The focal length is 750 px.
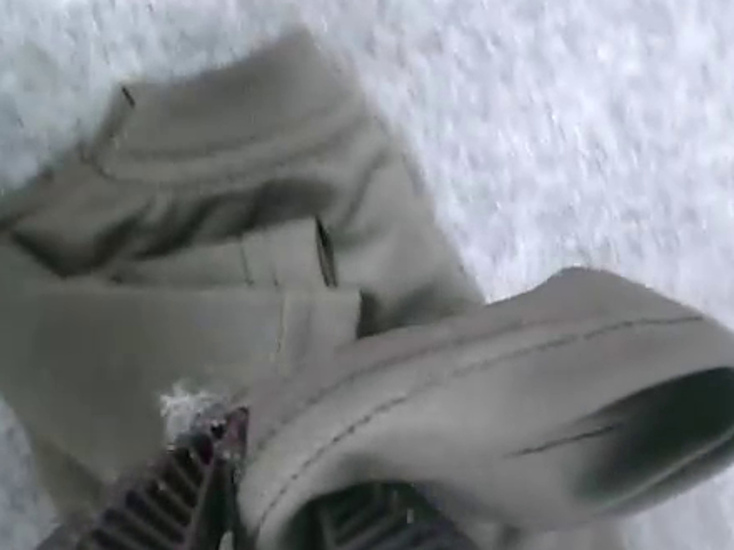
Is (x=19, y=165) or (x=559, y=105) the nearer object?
(x=19, y=165)

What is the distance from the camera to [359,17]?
210mm

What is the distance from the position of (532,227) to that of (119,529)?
154 mm

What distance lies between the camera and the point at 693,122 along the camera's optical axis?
22.9 cm

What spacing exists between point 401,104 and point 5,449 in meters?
0.141

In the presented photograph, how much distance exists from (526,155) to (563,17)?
1.61 inches

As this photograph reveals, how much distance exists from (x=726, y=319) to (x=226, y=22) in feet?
0.546

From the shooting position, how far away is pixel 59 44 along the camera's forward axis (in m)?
0.196

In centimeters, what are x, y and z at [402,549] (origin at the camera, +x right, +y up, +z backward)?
(0.5, -3.5, -9.6)

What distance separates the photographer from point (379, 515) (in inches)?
4.06

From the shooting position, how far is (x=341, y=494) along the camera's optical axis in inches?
4.30

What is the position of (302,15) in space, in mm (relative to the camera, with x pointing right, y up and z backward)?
(-18, 70, -207)

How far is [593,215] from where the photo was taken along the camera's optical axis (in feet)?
0.727

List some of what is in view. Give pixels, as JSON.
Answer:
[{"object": "olive shirt", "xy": [191, 292]}]

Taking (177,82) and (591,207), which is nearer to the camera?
(177,82)

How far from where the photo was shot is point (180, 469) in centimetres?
11.0

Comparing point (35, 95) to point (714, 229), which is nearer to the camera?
point (35, 95)

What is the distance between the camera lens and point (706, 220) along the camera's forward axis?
0.749 feet
